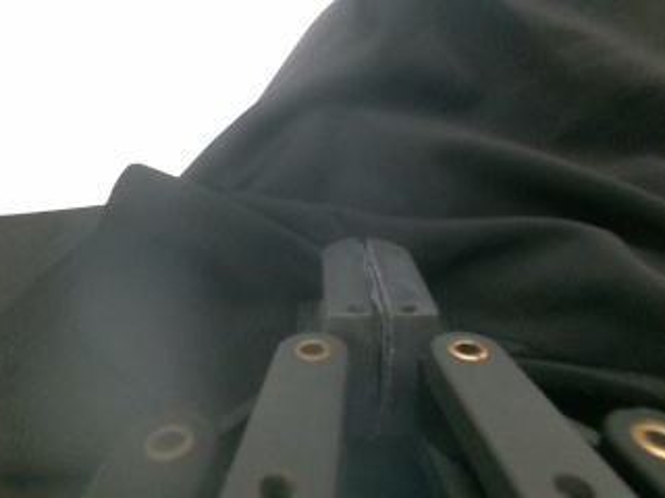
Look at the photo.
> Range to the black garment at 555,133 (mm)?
153 millimetres.
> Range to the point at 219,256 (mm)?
144 millimetres.
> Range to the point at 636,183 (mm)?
135 millimetres.
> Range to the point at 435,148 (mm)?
152 millimetres.
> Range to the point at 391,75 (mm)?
168 millimetres.
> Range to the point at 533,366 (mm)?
101 millimetres.
